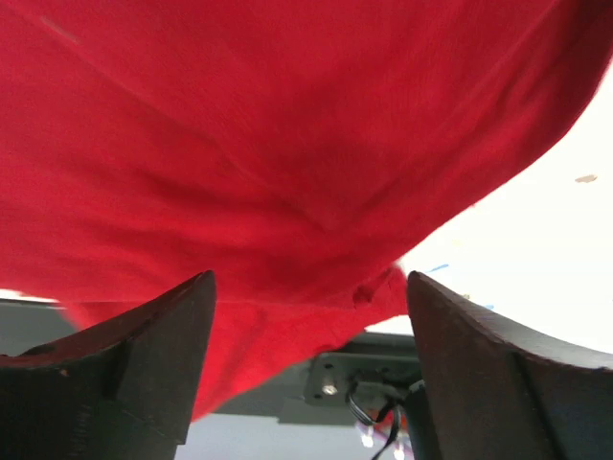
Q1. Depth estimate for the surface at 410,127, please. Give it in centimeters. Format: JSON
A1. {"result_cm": 15.8}

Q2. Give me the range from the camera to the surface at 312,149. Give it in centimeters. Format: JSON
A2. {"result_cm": 16.3}

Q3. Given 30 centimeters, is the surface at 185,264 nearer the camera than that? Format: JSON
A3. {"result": true}

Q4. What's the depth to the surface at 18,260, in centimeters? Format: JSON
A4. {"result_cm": 19.2}

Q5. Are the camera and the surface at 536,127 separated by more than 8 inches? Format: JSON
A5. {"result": false}

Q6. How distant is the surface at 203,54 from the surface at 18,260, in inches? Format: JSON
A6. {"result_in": 5.8}

